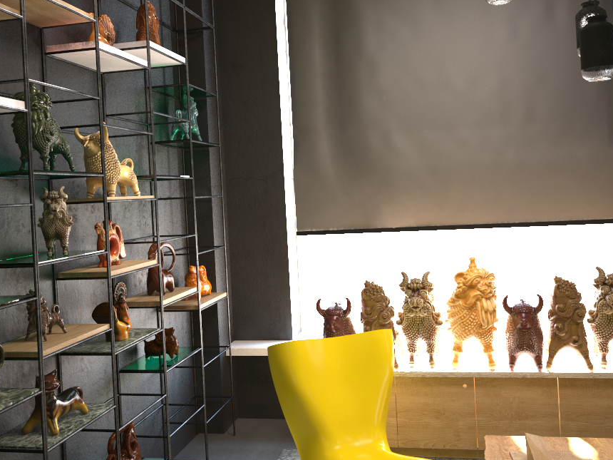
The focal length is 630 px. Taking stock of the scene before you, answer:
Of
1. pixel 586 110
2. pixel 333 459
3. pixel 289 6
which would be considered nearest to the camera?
pixel 333 459

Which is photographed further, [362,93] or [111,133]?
[362,93]

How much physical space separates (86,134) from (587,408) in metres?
3.06

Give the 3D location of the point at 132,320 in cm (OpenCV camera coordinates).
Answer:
(-96, 50, 353)

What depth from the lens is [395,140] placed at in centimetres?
426

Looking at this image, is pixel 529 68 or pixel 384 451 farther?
pixel 529 68

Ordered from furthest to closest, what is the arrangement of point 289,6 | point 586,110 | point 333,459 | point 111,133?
point 289,6 > point 586,110 > point 111,133 > point 333,459

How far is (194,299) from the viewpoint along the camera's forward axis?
13.2 feet

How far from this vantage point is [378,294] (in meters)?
3.71

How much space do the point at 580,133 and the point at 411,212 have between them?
120cm

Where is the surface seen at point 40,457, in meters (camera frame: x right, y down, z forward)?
(-1.12, 0.96, 2.74)

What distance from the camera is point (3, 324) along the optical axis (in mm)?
2519

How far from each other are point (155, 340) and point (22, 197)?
1251mm

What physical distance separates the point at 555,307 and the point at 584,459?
865 mm

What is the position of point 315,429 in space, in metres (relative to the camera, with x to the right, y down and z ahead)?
(0.04, 0.94, 3.02)

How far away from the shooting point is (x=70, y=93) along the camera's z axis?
2996 millimetres

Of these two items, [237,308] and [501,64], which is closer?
[501,64]

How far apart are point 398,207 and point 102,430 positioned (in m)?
2.34

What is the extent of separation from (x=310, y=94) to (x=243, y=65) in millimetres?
538

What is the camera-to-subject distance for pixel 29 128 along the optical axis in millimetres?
2269

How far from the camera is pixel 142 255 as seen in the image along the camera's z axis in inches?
144

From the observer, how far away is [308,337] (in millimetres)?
4581

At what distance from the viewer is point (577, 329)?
3.50 metres
